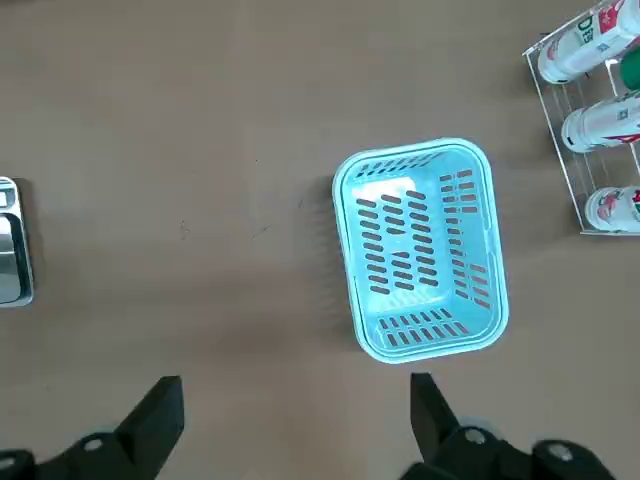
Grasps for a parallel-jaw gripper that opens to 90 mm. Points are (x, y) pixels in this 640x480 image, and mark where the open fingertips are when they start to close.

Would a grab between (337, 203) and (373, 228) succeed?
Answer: No

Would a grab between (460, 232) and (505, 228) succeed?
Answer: Yes

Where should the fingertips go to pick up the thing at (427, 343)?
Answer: [[320, 200], [357, 224]]

